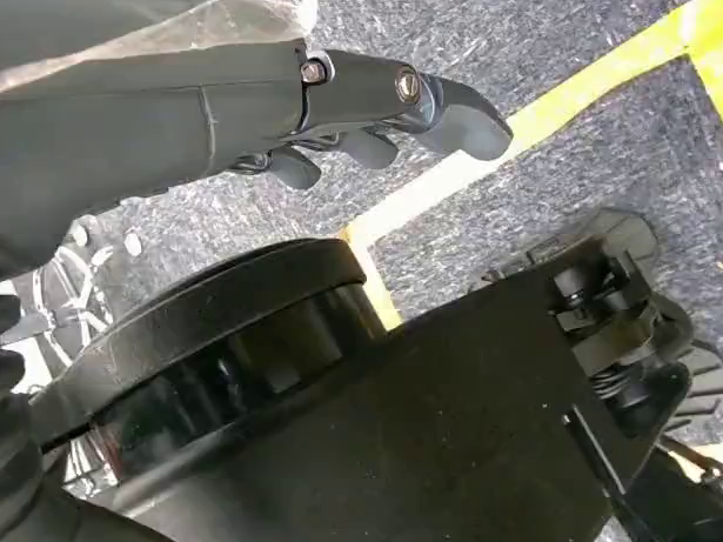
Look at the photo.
Input: Need the farther of the spot at 603,139 and the spot at 486,315 from the camera.
Output: The spot at 603,139
Input: Which has more distance from the camera: the spot at 339,480 or the spot at 701,57?
Output: The spot at 701,57
Input: Please compare the spot at 597,206 and the spot at 249,516 and say which is nearer to the camera.
Output: The spot at 249,516
Input: Estimate the camera's range to the spot at 663,243. [cm]
Output: 56.5 cm
Input: How far off is the spot at 663,243 from the spot at 249,516? [cm]
Output: 57.8 cm
